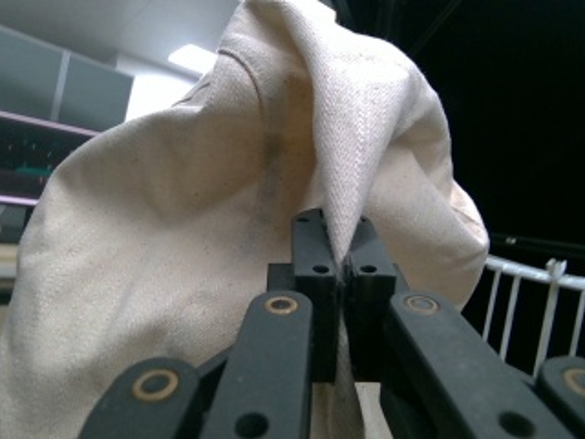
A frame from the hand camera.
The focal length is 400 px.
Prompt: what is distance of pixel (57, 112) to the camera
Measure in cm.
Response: It's roughly 189.4cm from the lens.

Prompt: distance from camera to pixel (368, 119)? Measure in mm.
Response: It's roughly 104mm from the lens.

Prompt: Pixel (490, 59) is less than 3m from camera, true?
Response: yes

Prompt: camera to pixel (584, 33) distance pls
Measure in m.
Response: Estimated at 1.253m.

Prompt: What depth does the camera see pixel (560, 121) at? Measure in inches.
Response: Maybe 52.7in.

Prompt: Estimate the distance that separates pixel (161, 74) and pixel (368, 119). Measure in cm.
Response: ~460.5cm

